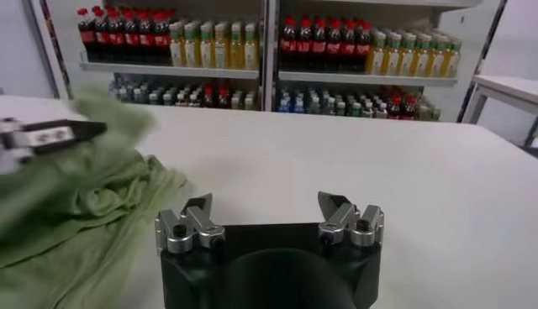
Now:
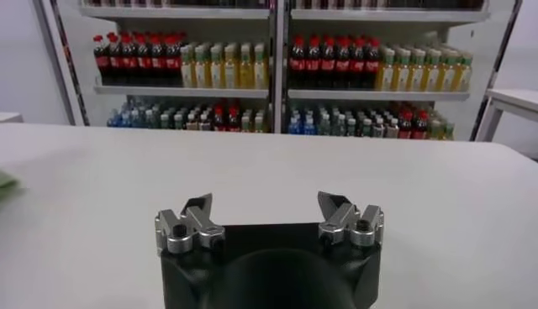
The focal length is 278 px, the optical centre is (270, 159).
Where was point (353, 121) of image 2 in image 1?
[343, 104]
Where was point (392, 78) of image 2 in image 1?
[382, 62]
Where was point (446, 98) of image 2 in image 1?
[435, 84]
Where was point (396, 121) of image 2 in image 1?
[385, 105]
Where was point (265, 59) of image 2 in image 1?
[255, 39]
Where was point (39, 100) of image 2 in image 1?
[22, 76]
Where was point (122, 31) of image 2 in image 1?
[108, 5]
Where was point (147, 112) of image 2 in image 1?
[135, 90]
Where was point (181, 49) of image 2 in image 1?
[170, 27]
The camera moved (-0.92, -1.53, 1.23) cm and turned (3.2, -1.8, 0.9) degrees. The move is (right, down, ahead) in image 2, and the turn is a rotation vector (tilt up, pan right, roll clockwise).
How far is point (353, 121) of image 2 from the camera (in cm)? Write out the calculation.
Match in image 1: (343, 104)
Lens distortion: small
Without the rotation = (343, 104) rotated by (-3.2, 1.8, -0.9) degrees = (351, 118)
Disparity in y = 118 - 121 = -3 px, too small to triangulate
Depth ≈ 143.0 cm
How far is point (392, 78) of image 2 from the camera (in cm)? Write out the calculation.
Match in image 1: (382, 62)
Lens distortion: small
Without the rotation = (382, 62) rotated by (-3.2, 1.8, -0.9) degrees = (389, 76)
Disparity in x = 389 - 392 = -3 px, too small to triangulate
Depth ≈ 135.7 cm
